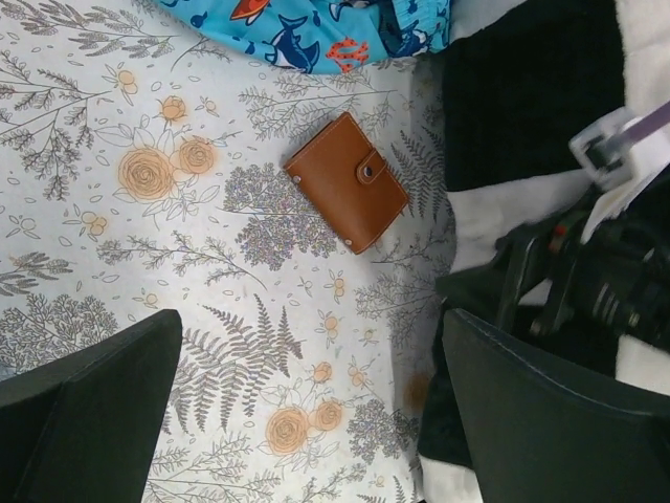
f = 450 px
The estimated depth of point (402, 26) from the camera is 403 millimeters.
The z-distance from the camera to point (593, 60) is 364 millimeters.
The vector from point (333, 72) to point (593, 60) has a length of 212 millimeters.
The range from the camera to point (343, 53) is 406 millimeters.
Measured from the camera, point (509, 363) is 100 millimeters away.
From the viewpoint of this photo, point (200, 73) is 354 millimeters away.
The extra depth of point (333, 72) over point (73, 324) is 106 millimeters.
The vector from point (509, 363) to point (402, 26) has a length of 377 millimeters.
